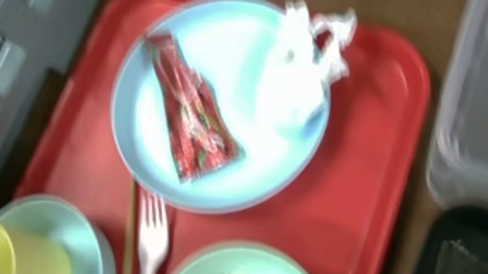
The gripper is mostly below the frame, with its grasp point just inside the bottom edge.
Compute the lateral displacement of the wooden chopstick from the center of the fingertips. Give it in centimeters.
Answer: left by 7.1cm
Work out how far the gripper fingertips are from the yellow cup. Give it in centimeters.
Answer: 27.2cm
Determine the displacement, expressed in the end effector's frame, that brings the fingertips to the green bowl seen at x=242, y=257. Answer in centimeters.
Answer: right by 1.8cm / down by 15.8cm / forward by 16.3cm
